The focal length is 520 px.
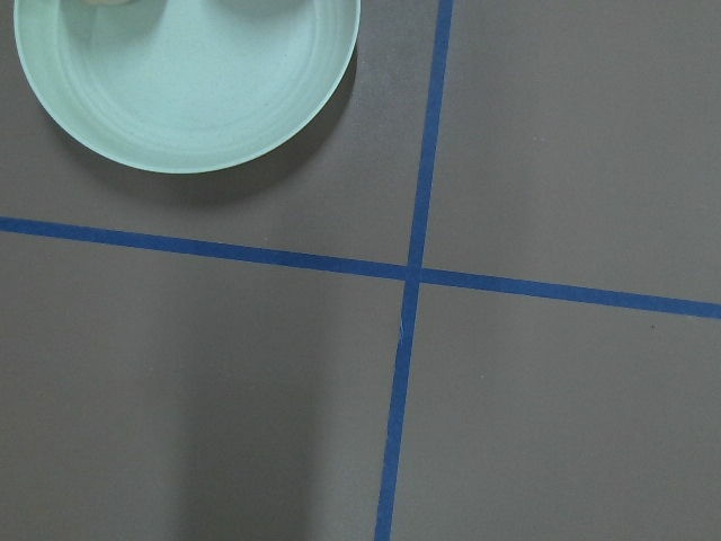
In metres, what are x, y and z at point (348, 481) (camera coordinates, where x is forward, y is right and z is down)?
(0.346, -0.008, 0.142)

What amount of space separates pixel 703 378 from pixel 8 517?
1.565 ft

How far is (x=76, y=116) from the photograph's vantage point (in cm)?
34.1

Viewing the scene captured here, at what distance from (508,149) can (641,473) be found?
238mm

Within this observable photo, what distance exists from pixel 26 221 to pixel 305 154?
0.198 metres

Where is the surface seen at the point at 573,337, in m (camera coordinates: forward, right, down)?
(0.354, 0.145, 0.047)

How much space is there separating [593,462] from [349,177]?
254mm

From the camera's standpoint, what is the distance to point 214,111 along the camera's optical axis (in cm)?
36.0

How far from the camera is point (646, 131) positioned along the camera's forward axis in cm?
36.5

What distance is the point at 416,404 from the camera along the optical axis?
0.351m

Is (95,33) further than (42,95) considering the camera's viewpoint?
Yes

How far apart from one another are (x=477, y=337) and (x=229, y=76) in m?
0.249

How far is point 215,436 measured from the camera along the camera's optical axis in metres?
0.348

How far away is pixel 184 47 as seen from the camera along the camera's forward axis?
0.364 metres

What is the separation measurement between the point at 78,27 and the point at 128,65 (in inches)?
1.66

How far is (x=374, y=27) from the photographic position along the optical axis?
37.0 cm

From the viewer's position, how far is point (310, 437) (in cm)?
34.8

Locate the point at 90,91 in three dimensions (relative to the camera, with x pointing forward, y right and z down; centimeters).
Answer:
(35.4, -18.4, -12.1)

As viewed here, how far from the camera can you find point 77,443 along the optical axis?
0.347 metres
